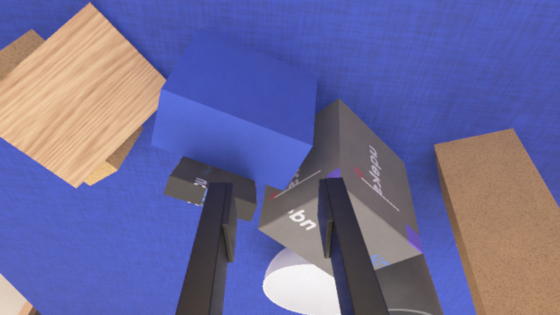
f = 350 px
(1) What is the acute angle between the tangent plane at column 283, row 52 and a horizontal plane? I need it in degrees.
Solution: 0 deg.
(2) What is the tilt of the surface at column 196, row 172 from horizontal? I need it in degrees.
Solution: 59 deg.
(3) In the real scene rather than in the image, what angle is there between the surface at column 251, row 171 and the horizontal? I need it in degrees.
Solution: 0 deg.
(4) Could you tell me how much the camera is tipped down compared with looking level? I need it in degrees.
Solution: 46 deg.
